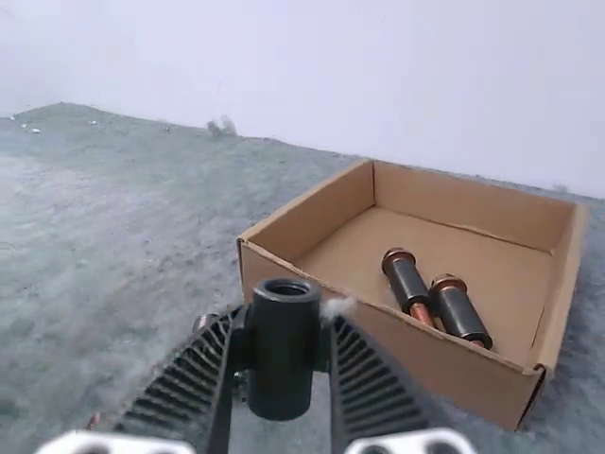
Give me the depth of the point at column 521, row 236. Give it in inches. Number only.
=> 11.3
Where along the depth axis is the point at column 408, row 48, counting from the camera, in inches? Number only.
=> 15.0
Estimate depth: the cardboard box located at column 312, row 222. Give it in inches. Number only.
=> 10.8
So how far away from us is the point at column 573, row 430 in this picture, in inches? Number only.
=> 6.9
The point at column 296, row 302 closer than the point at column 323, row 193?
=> yep
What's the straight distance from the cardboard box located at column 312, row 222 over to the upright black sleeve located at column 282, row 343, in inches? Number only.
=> 6.7
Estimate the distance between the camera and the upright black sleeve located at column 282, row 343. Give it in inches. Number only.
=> 4.2
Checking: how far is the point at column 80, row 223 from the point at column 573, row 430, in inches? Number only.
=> 13.0
